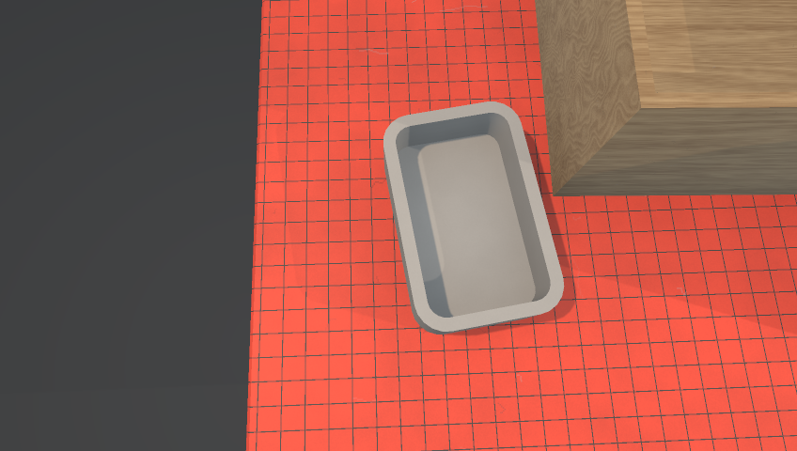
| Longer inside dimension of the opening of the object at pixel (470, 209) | 4.0in |
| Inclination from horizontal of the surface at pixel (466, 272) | 0 degrees |
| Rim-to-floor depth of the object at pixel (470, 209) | 1.1in |
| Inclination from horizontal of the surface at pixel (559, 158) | 90 degrees |
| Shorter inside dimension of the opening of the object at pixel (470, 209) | 2.4in |
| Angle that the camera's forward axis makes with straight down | 15 degrees |
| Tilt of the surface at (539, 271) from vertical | 0 degrees |
